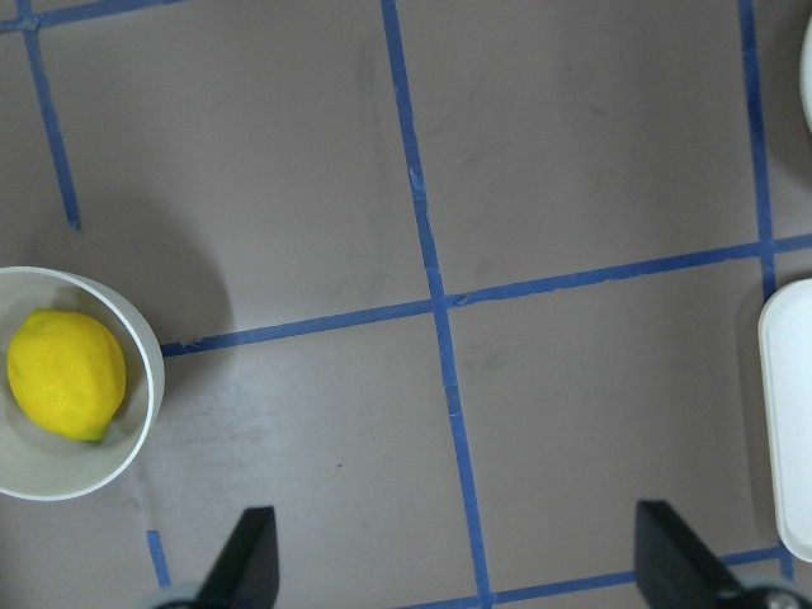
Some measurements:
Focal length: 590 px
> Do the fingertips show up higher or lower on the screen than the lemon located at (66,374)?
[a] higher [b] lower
[b]
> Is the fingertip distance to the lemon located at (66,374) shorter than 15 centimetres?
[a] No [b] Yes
[a]
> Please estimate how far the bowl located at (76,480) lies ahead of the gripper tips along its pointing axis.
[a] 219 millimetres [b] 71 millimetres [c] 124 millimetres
[a]
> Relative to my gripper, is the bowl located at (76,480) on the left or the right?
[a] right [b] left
[b]
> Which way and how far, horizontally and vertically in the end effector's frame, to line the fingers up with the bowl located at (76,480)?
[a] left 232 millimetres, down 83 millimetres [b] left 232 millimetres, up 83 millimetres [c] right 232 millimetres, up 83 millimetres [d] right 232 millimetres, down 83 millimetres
[a]
